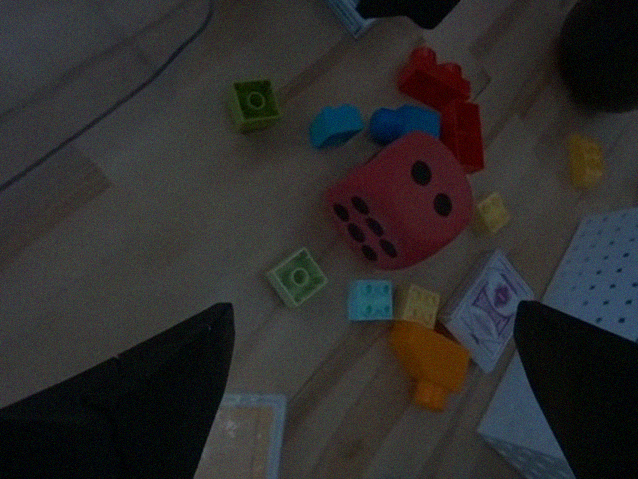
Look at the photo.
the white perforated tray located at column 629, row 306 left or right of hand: right
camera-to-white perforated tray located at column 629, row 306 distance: 362 millimeters
